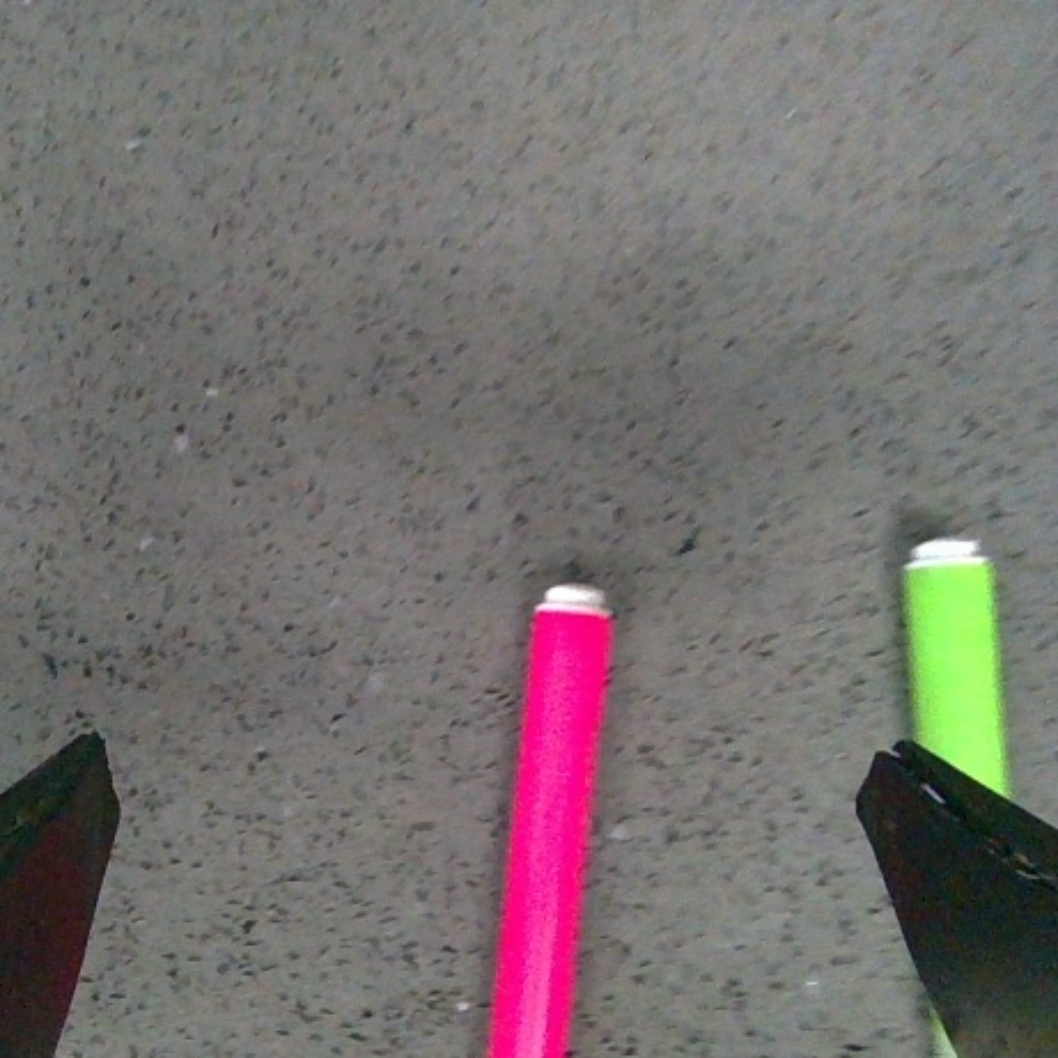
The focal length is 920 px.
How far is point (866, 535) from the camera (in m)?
0.187
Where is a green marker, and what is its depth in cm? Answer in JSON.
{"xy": [955, 682], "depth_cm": 17.2}
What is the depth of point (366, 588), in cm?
19.1
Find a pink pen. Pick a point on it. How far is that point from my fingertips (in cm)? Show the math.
Where the fingertips would meet: pixel (469, 767), depth ≈ 10.0 cm
Pink pen: pixel (568, 641), depth ≈ 17.8 cm
Forward = object depth - fingertip depth = 17.8 - 10.0 = 7.8 cm
Right of the fingertips ≈ 2.5 cm
Down from the fingertips ≈ -0.7 cm
Total distance = sqrt(forward^2 + right^2 + down^2) = sqrt(7.8^2 + 2.5^2 + (-0.7)^2) = 8.2 cm
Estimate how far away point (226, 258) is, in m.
0.202
